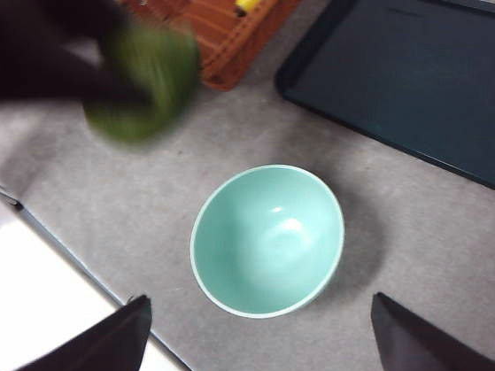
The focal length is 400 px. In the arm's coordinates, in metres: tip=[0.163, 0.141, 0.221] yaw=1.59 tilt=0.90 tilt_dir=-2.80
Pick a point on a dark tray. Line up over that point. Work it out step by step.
Dark tray: pixel (432, 77)
Where the gripper would land: (363, 370)
Error right in the image ≈ 0.089 m
Error up in the image ≈ 0.242 m
Image right, in the arm's axes = (cos(yaw), sin(yaw)) = (cos(1.59), sin(1.59)) = (-0.019, 1.000)
Image up, in the arm's axes = (-sin(yaw), cos(yaw)) = (-1.000, -0.019)
Move = error right × image right + error up × image up = 0.089 × (-0.019, 1.000) + 0.242 × (-1.000, -0.019) = (-0.244, 0.084) m
Goal = tip + move = (0.163, 0.141) + (-0.244, 0.084) = (-0.081, 0.225) m
Distance to move = √((-0.244)² + 0.084²) = 0.258 m
Lined up to begin with (within 0.02 m)? 0.258 ≥ 0.02, so no
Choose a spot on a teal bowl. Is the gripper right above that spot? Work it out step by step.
Teal bowl: pixel (268, 234)
Where the gripper would land: (363, 370)
Error right in the image ≈ -0.068 m
Error up in the image ≈ 0.111 m
Image right, in the arm's axes = (cos(yaw), sin(yaw)) = (cos(1.59), sin(1.59)) = (-0.019, 1.000)
Image up, in the arm's axes = (-sin(yaw), cos(yaw)) = (-1.000, -0.019)
Move = error right × image right + error up × image up = -0.068 × (-0.019, 1.000) + 0.111 × (-1.000, -0.019) = (-0.110, -0.070) m
Goal = tip + move = (0.163, 0.141) + (-0.110, -0.070) = (0.053, 0.071) m
Distance to move = √((-0.110)² + (-0.070)²) = 0.130 m
Lined up (within 0.02 m)? 0.130 ≥ 0.02, so no
